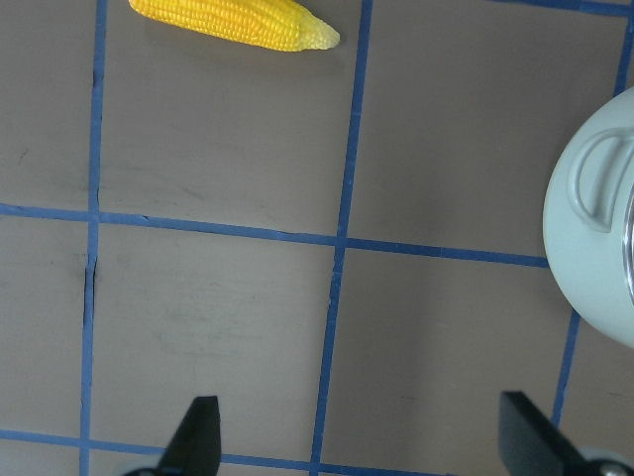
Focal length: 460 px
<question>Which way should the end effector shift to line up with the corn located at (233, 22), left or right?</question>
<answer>Left</answer>
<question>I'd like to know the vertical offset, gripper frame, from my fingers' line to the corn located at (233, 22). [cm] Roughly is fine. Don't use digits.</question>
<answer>Twenty-one centimetres up</answer>
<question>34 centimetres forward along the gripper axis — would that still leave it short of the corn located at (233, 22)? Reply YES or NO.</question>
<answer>NO</answer>
